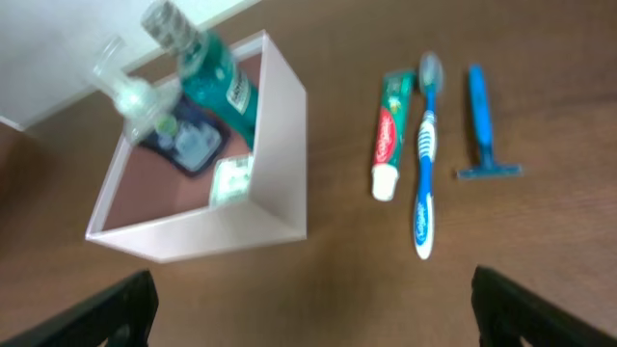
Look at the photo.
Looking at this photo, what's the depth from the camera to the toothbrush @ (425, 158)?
26.6 cm

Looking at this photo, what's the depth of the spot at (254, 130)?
32.5 cm

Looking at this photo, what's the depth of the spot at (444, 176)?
26.1 cm

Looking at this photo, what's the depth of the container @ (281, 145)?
29.0 cm

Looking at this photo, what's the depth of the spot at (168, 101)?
33.6 cm

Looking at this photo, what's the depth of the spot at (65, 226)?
51.7 cm

